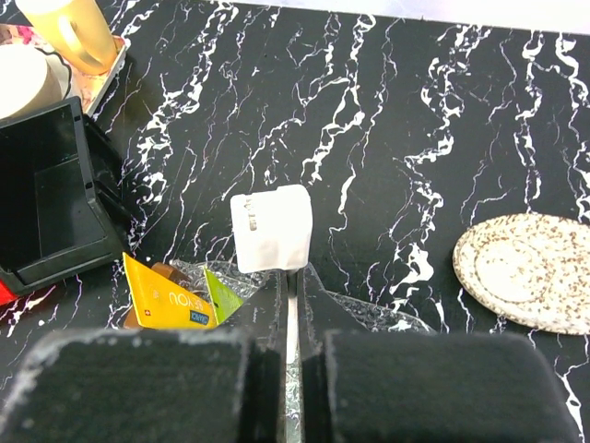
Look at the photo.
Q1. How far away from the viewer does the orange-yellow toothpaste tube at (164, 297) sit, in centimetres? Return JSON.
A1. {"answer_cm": 23.1}

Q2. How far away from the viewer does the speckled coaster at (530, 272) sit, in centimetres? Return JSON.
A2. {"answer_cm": 34.2}

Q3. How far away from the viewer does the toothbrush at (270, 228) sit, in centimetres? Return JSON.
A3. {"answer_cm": 9.6}

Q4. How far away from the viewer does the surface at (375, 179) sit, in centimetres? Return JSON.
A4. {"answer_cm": 40.5}

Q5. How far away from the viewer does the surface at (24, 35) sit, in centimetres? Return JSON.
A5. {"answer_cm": 55.7}

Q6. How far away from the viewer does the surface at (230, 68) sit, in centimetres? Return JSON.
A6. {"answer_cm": 49.4}

